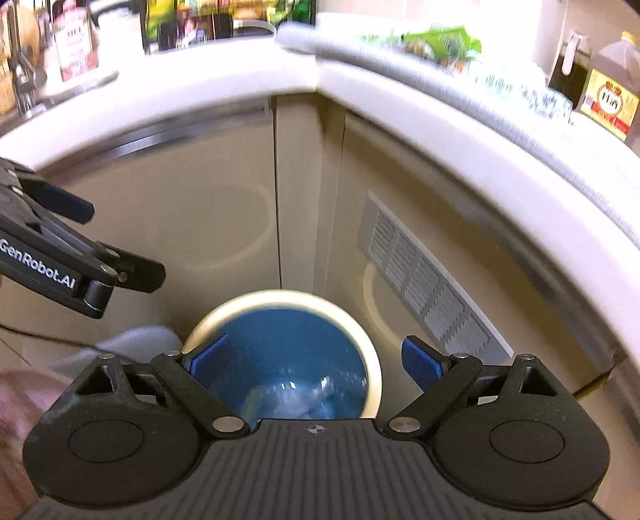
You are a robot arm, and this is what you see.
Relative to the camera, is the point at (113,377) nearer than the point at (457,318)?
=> Yes
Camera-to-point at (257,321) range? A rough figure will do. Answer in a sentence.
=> In camera coordinates, the point at (257,321) has a depth of 50 centimetres.
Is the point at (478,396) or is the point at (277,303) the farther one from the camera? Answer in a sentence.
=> Seen from the camera, of the point at (478,396) and the point at (277,303) the further one is the point at (277,303).
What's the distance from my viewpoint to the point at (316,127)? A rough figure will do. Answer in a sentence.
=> The point at (316,127) sits 36 centimetres from the camera.
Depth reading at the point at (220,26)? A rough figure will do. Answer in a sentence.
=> The point at (220,26) appears at a camera distance of 47 centimetres.
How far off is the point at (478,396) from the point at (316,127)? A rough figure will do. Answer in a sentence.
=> A straight line from the point at (316,127) to the point at (478,396) would be 37 centimetres long.
